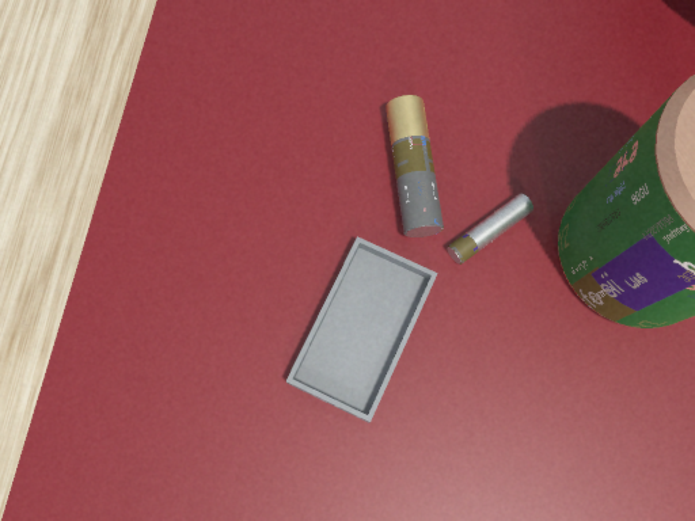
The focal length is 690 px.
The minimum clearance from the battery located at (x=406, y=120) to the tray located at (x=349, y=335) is 1.1 cm.
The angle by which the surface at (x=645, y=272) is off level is 90°.
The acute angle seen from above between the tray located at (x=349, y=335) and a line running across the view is 65°.
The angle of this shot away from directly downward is 16°.
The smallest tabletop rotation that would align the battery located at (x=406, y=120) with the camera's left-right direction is 83°.
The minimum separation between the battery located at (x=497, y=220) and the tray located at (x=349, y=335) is 1.3 cm.
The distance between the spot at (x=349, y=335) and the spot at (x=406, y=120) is 10.3 cm.
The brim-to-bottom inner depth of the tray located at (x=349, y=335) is 0.8 cm.
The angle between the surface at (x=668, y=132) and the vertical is 46°.
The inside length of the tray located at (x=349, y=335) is 6.8 cm.
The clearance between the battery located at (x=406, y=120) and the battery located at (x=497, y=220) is 0.7 cm.
